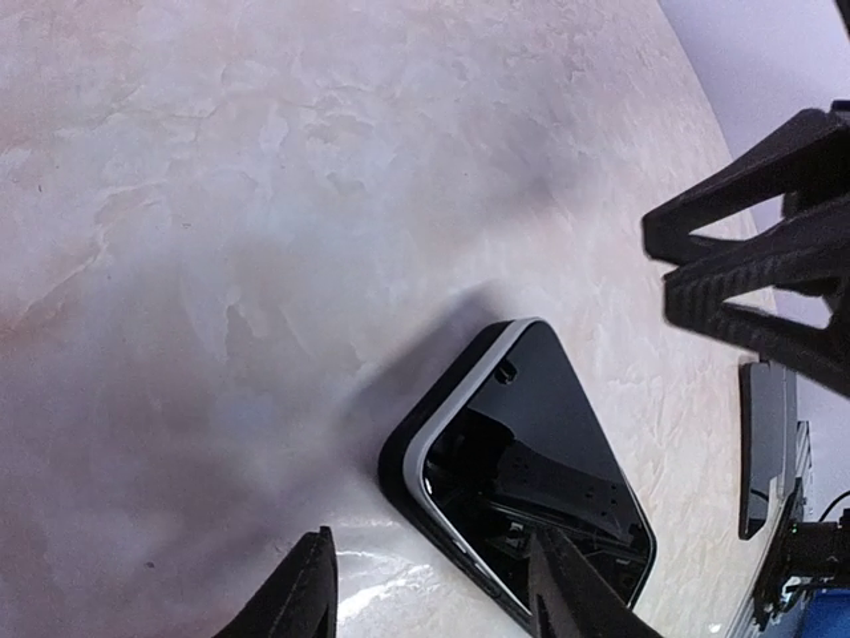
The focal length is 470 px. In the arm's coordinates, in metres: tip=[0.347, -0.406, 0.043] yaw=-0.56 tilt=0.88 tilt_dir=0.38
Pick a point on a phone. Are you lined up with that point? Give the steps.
Phone: pixel (500, 459)
Spot straight below the gripper: (360, 526)
Gap right in the picture ≈ 0.040 m
Gap up in the picture ≈ 0.017 m
Picture right, in the arm's axes = (cos(yaw), sin(yaw)) = (cos(-0.56), sin(-0.56)) = (0.847, -0.531)
Picture up, in the arm's axes = (-sin(yaw), cos(yaw)) = (0.531, 0.847)
Move = gap right × picture right + gap up × picture up = 0.040 × (0.847, -0.531) + 0.017 × (0.531, 0.847) = (0.043, -0.007) m
New position = tip + move = (0.347, -0.406) + (0.043, -0.007) = (0.390, -0.413) m
Length of the move = √(0.043² + (-0.007)²) = 0.044 m
Lined up (within 0.02 m)? 0.044 ≥ 0.02, so no
